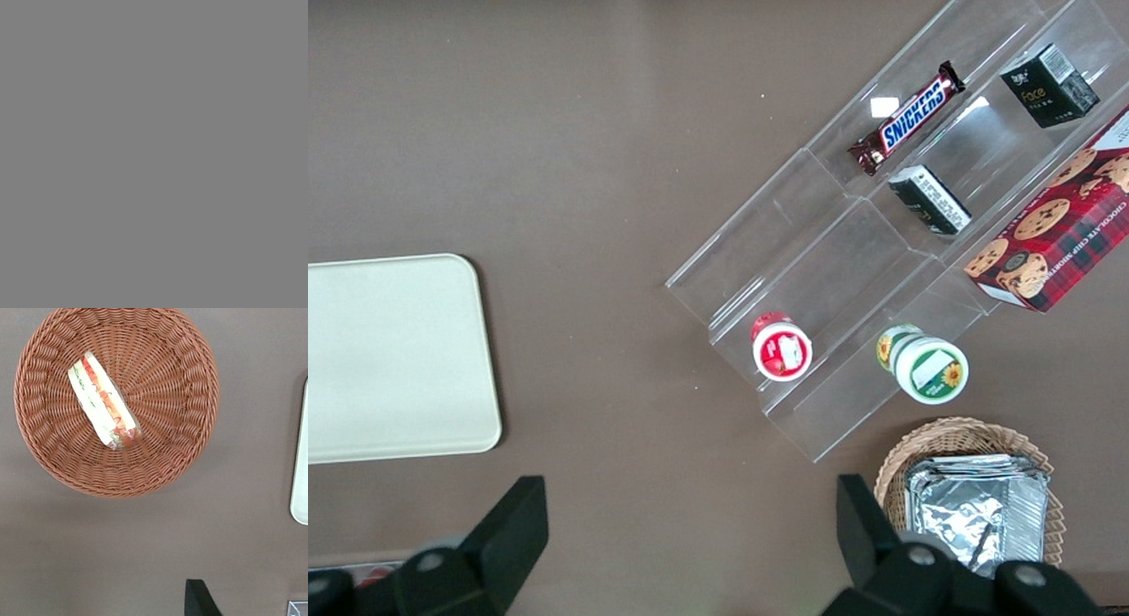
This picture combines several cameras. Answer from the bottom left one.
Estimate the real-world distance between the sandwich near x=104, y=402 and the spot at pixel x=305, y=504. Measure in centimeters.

About 40 cm apart.

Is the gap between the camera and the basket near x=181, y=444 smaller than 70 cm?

yes

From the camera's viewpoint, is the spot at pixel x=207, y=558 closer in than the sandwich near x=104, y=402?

no

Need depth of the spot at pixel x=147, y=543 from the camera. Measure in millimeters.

625 mm.

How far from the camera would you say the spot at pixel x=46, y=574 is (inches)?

Roughly 24 in.

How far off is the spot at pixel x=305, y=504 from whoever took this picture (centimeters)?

Depth: 64 cm.

